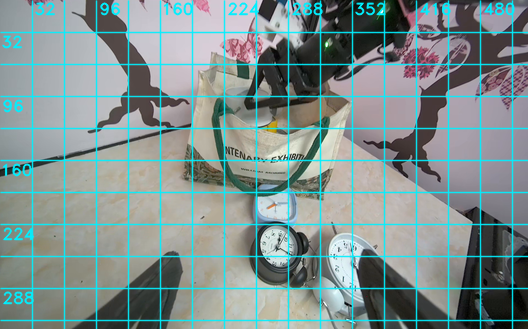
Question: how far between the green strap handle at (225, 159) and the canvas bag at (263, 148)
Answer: Approximately 67 mm

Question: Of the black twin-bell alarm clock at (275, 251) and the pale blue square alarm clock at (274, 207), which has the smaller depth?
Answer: The black twin-bell alarm clock

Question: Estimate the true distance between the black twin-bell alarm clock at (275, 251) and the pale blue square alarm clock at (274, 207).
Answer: Approximately 93 mm

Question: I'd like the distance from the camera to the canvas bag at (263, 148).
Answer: Approximately 281 mm

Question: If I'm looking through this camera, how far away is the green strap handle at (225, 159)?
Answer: Approximately 303 mm

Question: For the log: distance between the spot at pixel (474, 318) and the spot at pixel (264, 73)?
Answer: Approximately 531 mm

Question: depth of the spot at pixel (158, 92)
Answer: Approximately 512 mm

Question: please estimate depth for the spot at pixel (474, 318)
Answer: Approximately 331 mm

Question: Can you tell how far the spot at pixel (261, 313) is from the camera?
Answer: Approximately 289 mm

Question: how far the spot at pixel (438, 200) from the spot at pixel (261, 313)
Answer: Approximately 594 mm

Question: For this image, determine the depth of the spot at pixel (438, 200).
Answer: Approximately 548 mm

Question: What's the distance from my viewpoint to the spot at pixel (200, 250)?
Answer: Approximately 335 mm

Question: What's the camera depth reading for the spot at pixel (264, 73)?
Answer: Approximately 243 mm

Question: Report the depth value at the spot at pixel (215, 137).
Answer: Approximately 282 mm

